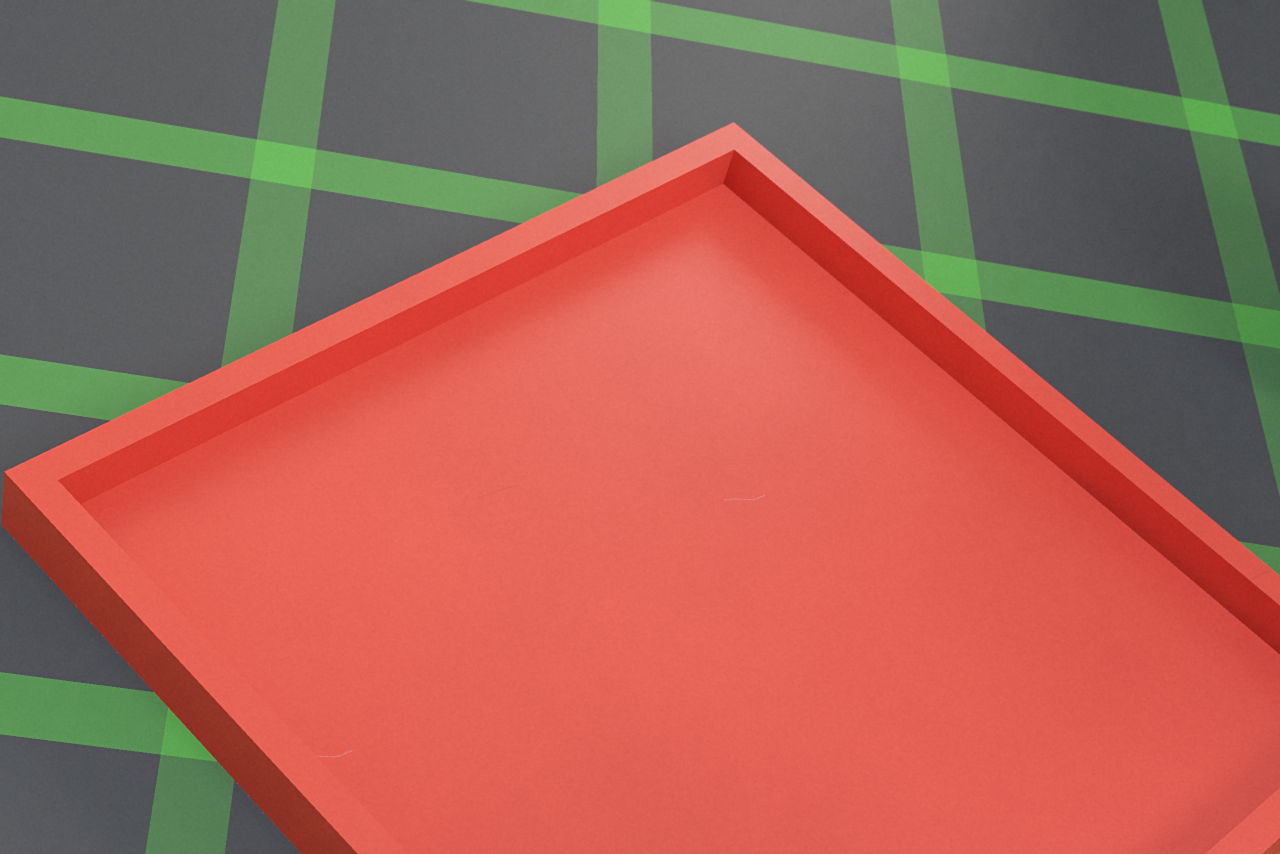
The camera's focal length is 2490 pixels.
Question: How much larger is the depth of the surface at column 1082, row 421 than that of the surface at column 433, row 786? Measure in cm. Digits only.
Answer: 6.0

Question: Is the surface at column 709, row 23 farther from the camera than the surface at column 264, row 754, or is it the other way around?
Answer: surface at column 709, row 23

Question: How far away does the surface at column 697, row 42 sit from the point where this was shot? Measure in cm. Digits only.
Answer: 42.1

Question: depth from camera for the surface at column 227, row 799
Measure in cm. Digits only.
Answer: 29.8

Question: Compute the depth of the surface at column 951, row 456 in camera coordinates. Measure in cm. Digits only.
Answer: 36.2

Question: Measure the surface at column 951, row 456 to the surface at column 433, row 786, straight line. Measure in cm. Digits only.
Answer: 10.0

